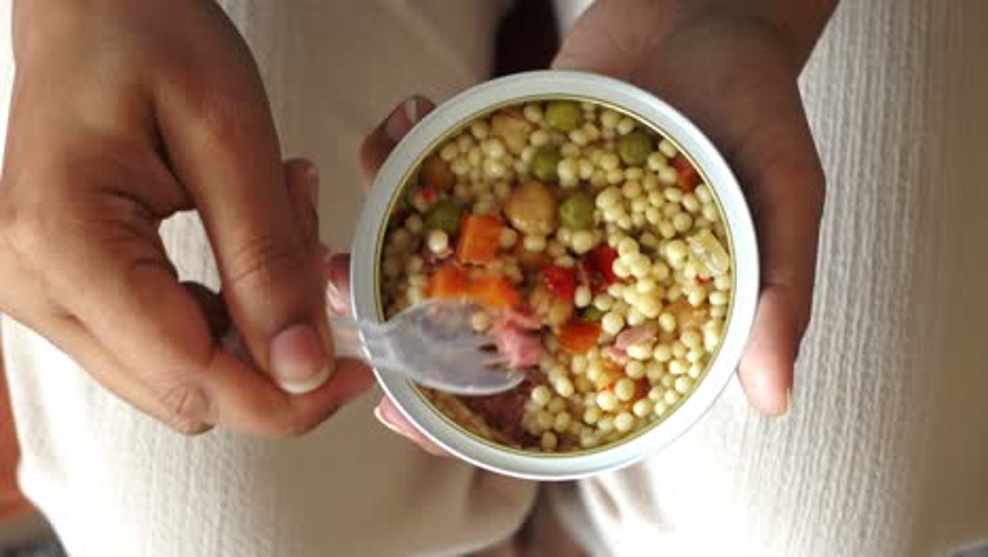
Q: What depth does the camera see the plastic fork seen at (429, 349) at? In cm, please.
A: 43.8
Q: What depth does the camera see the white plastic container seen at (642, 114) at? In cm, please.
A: 44.5
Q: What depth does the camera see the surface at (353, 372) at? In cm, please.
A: 44.1
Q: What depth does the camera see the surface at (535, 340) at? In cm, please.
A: 44.9
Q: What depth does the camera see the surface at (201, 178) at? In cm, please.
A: 43.7
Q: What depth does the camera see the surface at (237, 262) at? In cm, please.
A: 42.6
